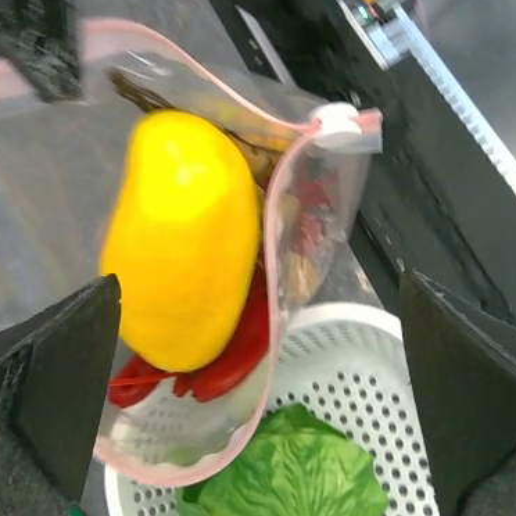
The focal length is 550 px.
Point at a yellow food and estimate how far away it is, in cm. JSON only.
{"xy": [181, 246], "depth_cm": 21.3}
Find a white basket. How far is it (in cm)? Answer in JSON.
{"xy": [341, 364], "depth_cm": 42.2}
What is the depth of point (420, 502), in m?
0.385
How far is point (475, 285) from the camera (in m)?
0.417
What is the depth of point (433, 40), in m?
0.479
